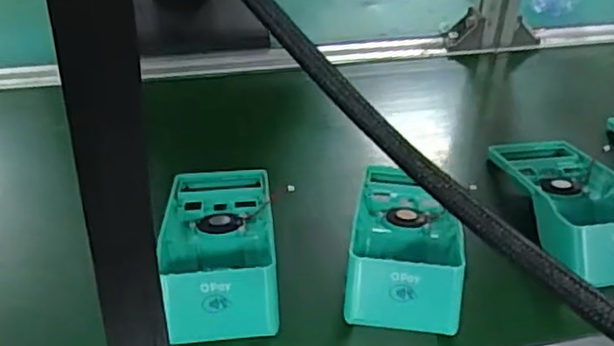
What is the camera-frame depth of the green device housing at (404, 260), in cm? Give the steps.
Opposite edges: (398, 168), (398, 330)
Real span parallel to the image plane ≈ 12.5 cm
Apparent span = 330 − 168 = 162 px
Focal length ≈ 640 px
Distance from the camera = focal length × real span ÷ apparent span = 640 × 12.5 ÷ 162 = 49.4 cm
